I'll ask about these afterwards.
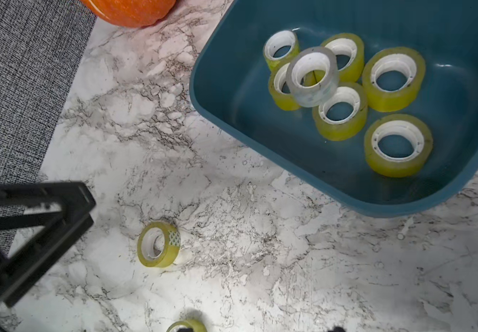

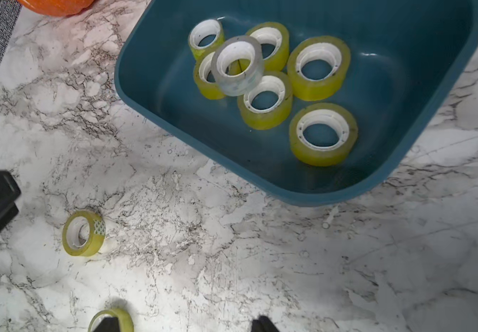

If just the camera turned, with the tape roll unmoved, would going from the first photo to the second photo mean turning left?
no
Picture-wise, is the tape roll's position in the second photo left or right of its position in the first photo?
left
